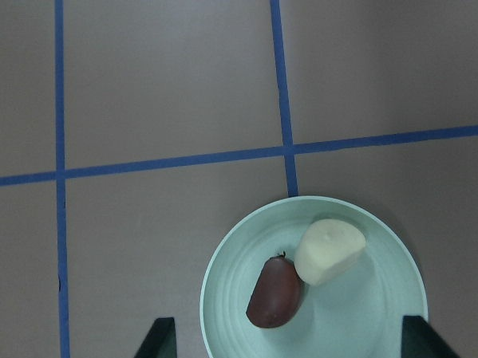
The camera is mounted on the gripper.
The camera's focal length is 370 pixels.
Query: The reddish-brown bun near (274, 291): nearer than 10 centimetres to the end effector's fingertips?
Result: No.
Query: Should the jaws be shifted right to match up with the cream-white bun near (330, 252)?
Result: Yes.
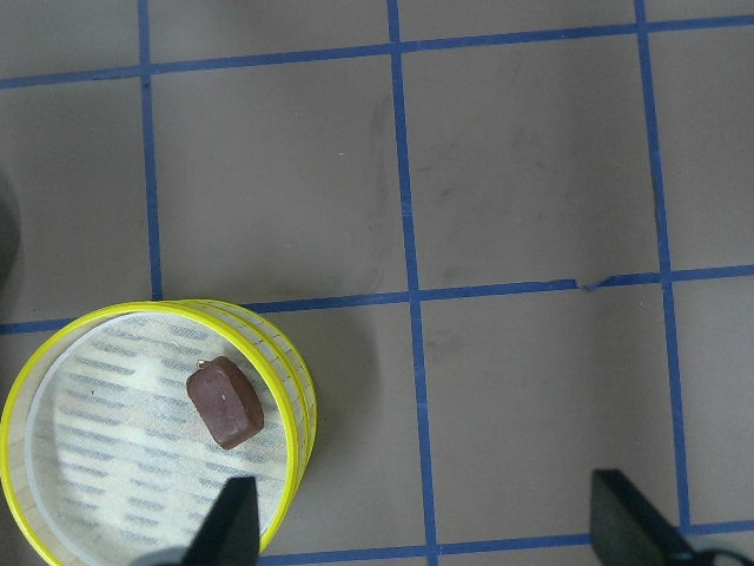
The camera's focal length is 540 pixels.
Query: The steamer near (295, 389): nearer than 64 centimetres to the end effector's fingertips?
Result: Yes.
